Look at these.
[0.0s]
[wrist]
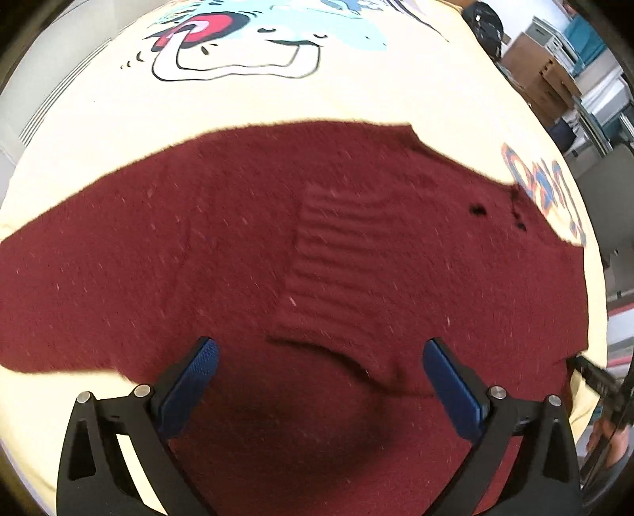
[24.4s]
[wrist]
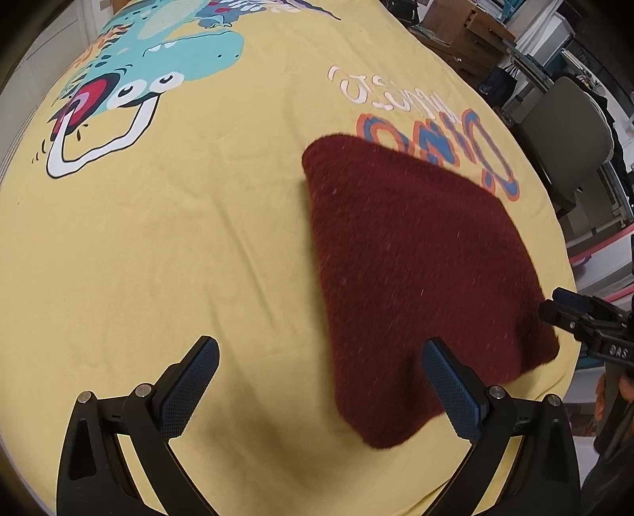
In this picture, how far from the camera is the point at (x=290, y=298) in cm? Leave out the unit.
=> 21.5
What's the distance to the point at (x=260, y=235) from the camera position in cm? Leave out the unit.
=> 22.5
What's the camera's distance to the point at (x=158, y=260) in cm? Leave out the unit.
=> 20.0
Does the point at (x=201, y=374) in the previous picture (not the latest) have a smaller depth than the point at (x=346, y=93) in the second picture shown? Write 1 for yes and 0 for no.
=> 1
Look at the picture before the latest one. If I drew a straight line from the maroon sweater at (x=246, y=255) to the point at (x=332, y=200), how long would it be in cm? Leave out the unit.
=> 7.7
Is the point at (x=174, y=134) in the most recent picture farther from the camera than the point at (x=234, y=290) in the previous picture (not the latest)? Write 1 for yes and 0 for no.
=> 1
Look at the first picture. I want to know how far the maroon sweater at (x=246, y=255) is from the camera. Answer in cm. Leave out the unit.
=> 17.0
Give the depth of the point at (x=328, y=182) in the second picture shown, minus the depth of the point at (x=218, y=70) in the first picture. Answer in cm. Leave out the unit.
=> -3.7
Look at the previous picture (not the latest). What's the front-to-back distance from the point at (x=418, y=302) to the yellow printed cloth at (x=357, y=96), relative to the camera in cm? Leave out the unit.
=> 6.2
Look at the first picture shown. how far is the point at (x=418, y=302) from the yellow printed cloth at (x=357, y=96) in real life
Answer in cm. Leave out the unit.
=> 24.3
